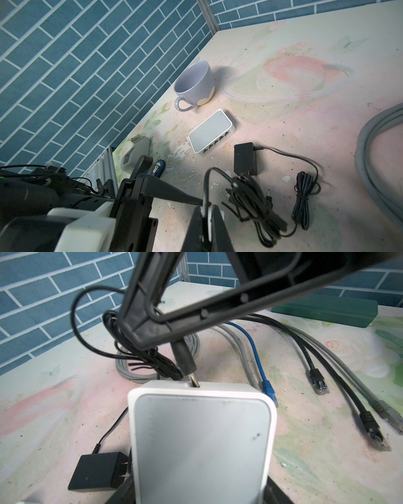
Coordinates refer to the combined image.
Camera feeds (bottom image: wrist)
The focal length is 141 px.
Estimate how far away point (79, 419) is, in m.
0.238
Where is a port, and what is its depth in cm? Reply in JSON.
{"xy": [193, 384], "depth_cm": 6.9}
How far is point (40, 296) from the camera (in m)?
0.368
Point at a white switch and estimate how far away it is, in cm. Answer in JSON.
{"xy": [203, 437], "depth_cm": 6.6}
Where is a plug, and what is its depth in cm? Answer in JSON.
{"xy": [185, 358], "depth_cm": 6.6}
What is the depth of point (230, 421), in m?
0.065
